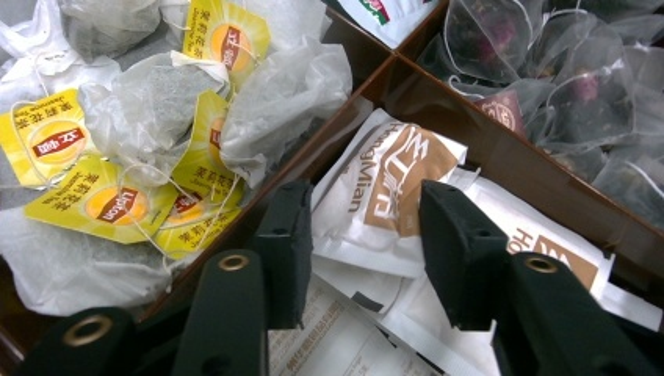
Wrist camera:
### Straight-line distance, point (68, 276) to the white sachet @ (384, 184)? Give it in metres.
Around 0.087 m.

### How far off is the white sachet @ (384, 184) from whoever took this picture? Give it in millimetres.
103 mm from the camera.

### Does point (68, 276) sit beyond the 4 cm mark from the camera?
yep

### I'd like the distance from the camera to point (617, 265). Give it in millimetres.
About 118 mm from the camera.

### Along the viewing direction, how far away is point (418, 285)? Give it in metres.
About 0.103 m from the camera.

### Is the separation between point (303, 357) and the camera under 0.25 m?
yep

